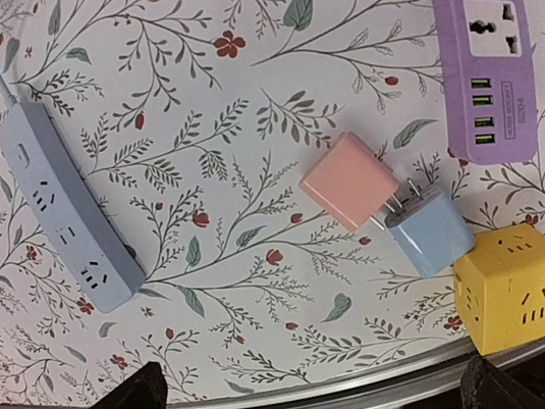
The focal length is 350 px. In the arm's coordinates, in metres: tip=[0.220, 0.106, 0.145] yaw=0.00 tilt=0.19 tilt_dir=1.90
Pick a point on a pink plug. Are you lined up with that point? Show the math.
Pink plug: pixel (349, 181)
Spot straight below the gripper: (325, 232)
Gap right in the picture: about 0.014 m
Gap up in the picture: about 0.039 m
Picture right, in the arm's axes = (cos(yaw), sin(yaw)) = (cos(0.00), sin(0.00)) = (1.000, 0.000)
Picture up, in the arm's axes = (-sin(yaw), cos(yaw)) = (0.000, 1.000)
Move = gap right * picture right + gap up * picture up = 0.014 * (1.000, 0.000) + 0.039 * (0.000, 1.000) = (0.014, 0.039) m
New position = tip + move = (0.220, 0.106) + (0.014, 0.039) = (0.234, 0.145) m
Length of the move = sqrt(0.014^2 + 0.039^2) = 0.041 m
Lined up (within 0.02 m)? 0.041 >= 0.02, so no
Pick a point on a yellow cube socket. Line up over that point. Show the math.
Yellow cube socket: pixel (512, 287)
Spot straight below the gripper: (325, 232)
Gap right in the picture: about 0.105 m
Gap up in the picture: about -0.014 m
Picture right, in the arm's axes = (cos(yaw), sin(yaw)) = (cos(0.00), sin(0.00)) = (1.000, 0.000)
Picture up, in the arm's axes = (-sin(yaw), cos(yaw)) = (0.000, 1.000)
Move = gap right * picture right + gap up * picture up = 0.105 * (1.000, 0.000) + (-0.014) * (0.000, 1.000) = (0.105, -0.014) m
New position = tip + move = (0.220, 0.106) + (0.105, -0.014) = (0.325, 0.092) m
Length of the move = sqrt(0.105^2 + (-0.014)^2) = 0.106 m
Lined up to begin with (within 0.02 m)? 0.106 >= 0.02, so no
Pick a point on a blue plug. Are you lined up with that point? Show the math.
Blue plug: pixel (429, 232)
Spot straight below the gripper: (325, 232)
Gap right in the picture: about 0.061 m
Gap up in the picture: about 0.009 m
Picture right, in the arm's axes = (cos(yaw), sin(yaw)) = (cos(0.00), sin(0.00)) = (1.000, 0.000)
Picture up, in the arm's axes = (-sin(yaw), cos(yaw)) = (0.000, 1.000)
Move = gap right * picture right + gap up * picture up = 0.061 * (1.000, 0.000) + 0.009 * (0.000, 1.000) = (0.061, 0.009) m
New position = tip + move = (0.220, 0.106) + (0.061, 0.009) = (0.281, 0.115) m
Length of the move = sqrt(0.061^2 + 0.009^2) = 0.062 m
Lined up (within 0.02 m)? 0.062 >= 0.02, so no
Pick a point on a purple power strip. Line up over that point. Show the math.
Purple power strip: pixel (489, 59)
Spot straight below the gripper: (325, 232)
Gap right in the picture: about 0.094 m
Gap up in the picture: about 0.109 m
Picture right, in the arm's axes = (cos(yaw), sin(yaw)) = (cos(0.00), sin(0.00)) = (1.000, 0.000)
Picture up, in the arm's axes = (-sin(yaw), cos(yaw)) = (0.000, 1.000)
Move = gap right * picture right + gap up * picture up = 0.094 * (1.000, 0.000) + 0.109 * (0.000, 1.000) = (0.094, 0.109) m
New position = tip + move = (0.220, 0.106) + (0.094, 0.109) = (0.314, 0.215) m
Length of the move = sqrt(0.094^2 + 0.109^2) = 0.144 m
Lined up to begin with (within 0.02 m)? 0.144 >= 0.02, so no
